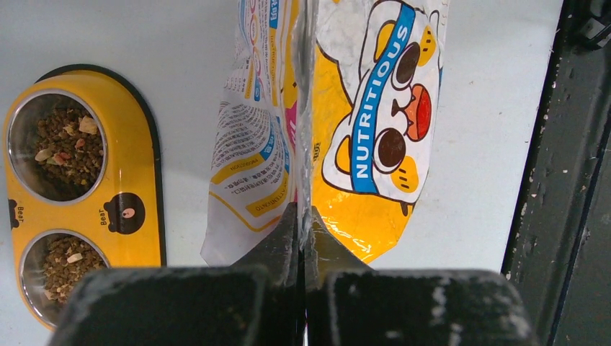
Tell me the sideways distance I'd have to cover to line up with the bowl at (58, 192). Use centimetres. 31.3 cm left
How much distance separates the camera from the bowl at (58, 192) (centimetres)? 38.9 cm
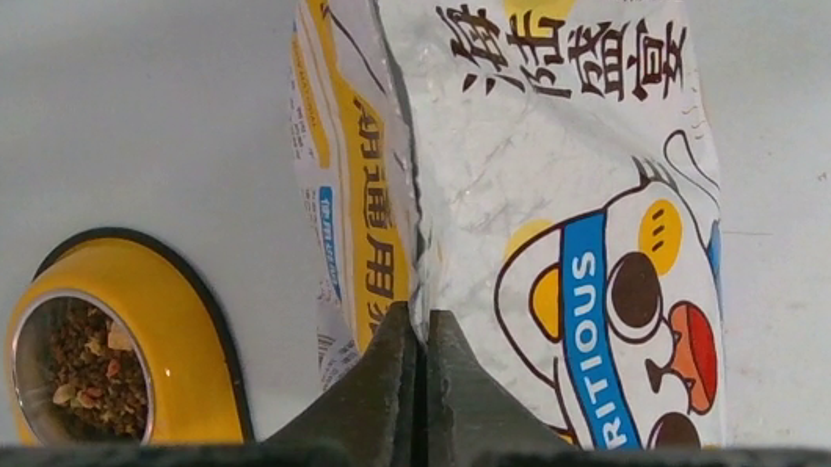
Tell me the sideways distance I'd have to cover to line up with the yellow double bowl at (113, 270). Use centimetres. 22.2 cm left
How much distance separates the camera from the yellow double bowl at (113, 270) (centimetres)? 47.1 cm
